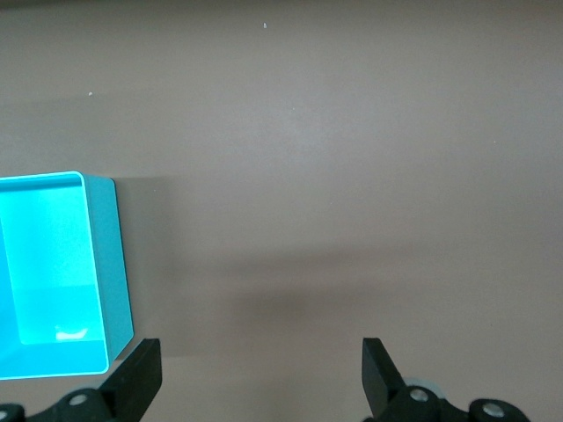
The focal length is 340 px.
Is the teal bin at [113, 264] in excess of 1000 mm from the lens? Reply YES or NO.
NO
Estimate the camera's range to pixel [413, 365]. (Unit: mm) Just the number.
619
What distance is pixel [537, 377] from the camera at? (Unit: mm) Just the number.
611
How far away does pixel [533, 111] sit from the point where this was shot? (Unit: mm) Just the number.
562
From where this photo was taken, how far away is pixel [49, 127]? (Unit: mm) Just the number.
600
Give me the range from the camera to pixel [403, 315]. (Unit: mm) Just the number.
609
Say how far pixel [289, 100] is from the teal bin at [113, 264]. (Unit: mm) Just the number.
409
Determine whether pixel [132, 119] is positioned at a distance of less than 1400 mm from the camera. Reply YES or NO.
YES
